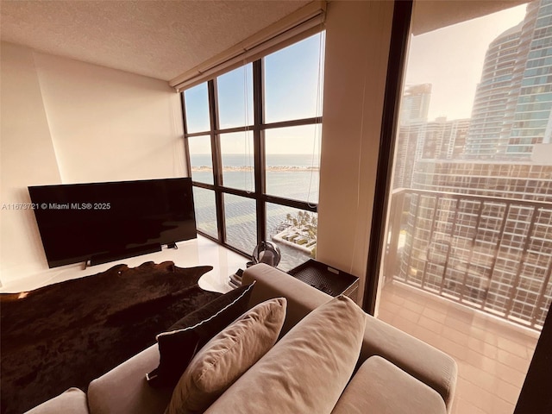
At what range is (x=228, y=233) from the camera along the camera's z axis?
3.08 metres

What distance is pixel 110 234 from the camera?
253 cm

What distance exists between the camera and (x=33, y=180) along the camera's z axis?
2244 mm

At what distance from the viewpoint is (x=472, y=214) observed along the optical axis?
1.22 metres

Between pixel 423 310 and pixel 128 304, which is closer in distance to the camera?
pixel 423 310

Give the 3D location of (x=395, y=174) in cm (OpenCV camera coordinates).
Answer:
(79, -21, 143)

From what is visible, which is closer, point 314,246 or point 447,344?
point 447,344

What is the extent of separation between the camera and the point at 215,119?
274cm

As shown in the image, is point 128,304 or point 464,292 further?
point 128,304

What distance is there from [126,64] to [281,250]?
2.77 meters

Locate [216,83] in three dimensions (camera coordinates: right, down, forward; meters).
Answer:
(-0.72, -1.51, 2.64)

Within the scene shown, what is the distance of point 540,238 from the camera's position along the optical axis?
3.43 ft

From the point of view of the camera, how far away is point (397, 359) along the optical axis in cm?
83

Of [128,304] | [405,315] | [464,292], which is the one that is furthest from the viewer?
[128,304]

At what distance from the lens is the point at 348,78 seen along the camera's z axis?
1.44 m

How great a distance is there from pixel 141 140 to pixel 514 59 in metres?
3.56

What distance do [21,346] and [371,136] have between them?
284 centimetres

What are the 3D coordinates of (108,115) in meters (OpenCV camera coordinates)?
(-2.08, -1.14, 2.68)

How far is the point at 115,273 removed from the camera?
94.8 inches

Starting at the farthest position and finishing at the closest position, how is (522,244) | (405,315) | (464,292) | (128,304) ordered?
(128,304) > (405,315) > (464,292) > (522,244)

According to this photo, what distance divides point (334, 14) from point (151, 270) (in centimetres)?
290

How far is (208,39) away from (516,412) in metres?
2.80

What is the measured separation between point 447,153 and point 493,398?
1380mm
